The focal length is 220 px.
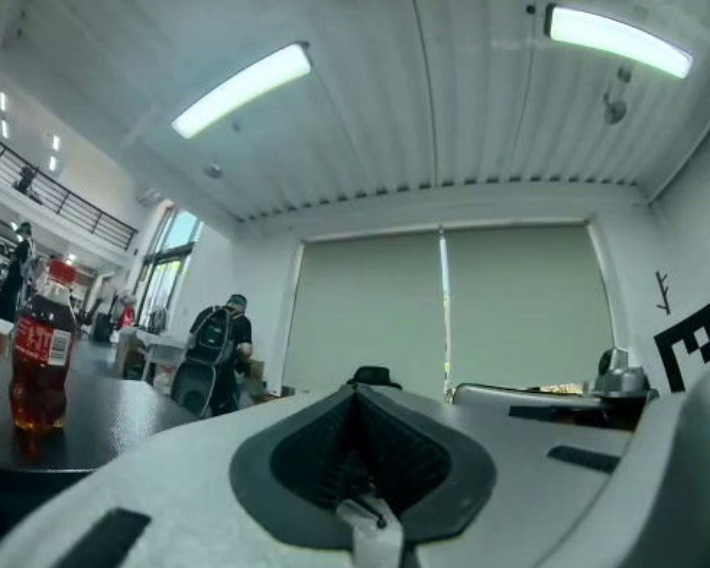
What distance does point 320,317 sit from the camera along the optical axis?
230.2cm

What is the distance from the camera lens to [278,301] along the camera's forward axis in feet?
7.69

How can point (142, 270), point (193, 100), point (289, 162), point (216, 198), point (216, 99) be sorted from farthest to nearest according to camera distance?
1. point (142, 270)
2. point (216, 198)
3. point (289, 162)
4. point (193, 100)
5. point (216, 99)

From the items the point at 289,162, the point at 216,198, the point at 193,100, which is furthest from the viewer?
the point at 216,198

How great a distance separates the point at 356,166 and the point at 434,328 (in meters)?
1.69

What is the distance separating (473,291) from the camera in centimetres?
192.2

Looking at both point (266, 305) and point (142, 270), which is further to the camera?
point (142, 270)

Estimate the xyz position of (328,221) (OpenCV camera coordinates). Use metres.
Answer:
(-0.297, -0.718, 2.437)

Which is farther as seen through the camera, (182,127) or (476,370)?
(476,370)

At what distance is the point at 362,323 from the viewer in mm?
2150

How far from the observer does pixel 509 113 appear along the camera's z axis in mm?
1200

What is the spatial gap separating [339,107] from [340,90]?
0.14m

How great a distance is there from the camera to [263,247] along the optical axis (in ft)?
8.69

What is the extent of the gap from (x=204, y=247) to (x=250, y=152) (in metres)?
2.14

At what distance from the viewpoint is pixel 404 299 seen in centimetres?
209.7

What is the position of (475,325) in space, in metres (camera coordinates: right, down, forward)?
(1.080, 0.382, 1.833)

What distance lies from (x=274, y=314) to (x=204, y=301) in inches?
52.32

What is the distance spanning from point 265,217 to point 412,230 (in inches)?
76.45

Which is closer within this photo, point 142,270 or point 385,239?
point 385,239

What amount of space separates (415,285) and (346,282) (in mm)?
724

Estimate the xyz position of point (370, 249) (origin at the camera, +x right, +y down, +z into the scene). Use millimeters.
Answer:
(176, -380, 2365)

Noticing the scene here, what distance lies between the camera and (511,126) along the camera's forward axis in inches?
51.29

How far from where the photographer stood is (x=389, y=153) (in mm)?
1748
